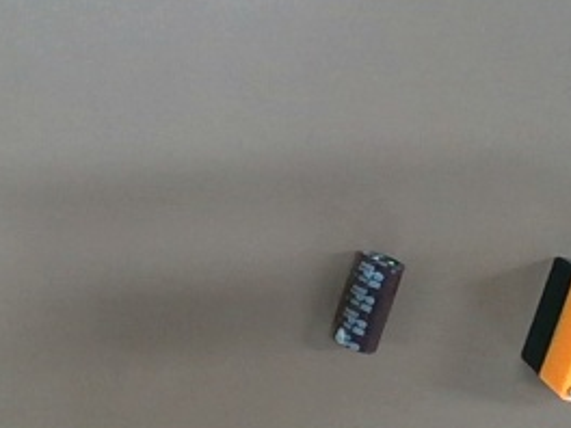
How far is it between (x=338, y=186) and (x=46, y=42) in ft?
0.685

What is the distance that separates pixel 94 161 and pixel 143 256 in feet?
0.233

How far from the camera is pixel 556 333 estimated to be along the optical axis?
1.830 feet

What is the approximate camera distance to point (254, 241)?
555mm

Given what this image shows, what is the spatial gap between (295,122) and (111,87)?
0.119 metres

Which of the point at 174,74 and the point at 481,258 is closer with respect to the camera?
the point at 174,74

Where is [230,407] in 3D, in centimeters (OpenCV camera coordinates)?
(-3.9, 13.3, 57.9)

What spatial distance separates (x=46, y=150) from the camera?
525 mm

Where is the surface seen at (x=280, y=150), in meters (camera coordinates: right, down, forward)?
(-0.005, -0.042, 0.543)

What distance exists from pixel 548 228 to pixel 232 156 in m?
0.216

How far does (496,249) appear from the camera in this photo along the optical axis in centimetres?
57.6

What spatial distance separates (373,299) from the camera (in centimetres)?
54.3

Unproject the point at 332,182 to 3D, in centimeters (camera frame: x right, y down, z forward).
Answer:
(2.9, -2.1, 55.2)

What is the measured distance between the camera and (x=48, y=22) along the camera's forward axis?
1.664ft

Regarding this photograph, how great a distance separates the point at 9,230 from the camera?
53.3 centimetres

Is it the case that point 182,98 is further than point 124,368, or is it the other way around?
point 124,368

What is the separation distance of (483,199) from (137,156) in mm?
229

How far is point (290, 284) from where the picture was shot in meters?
0.564

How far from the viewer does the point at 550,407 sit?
608mm

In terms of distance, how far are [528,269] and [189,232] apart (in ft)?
0.752
